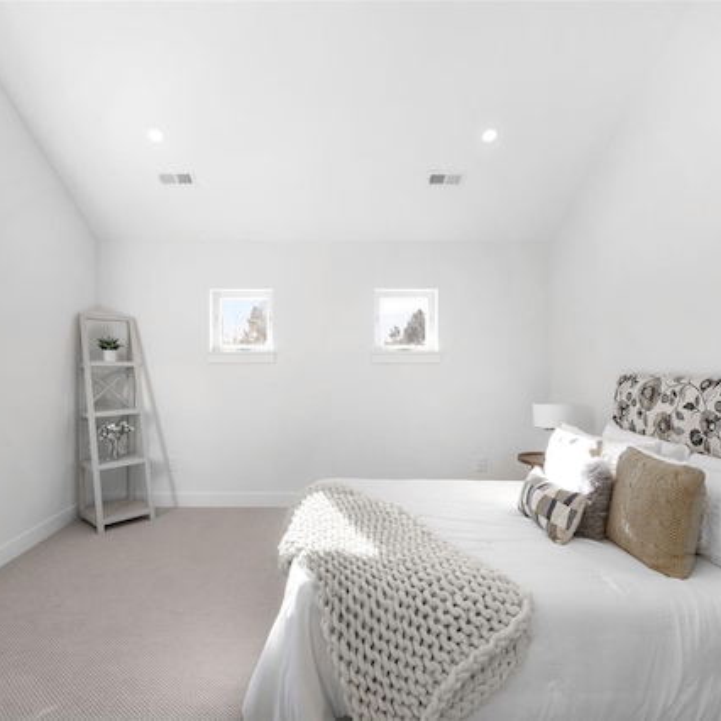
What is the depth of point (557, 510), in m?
1.878
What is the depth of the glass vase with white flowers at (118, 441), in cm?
362.9
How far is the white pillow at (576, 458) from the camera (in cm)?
215.6
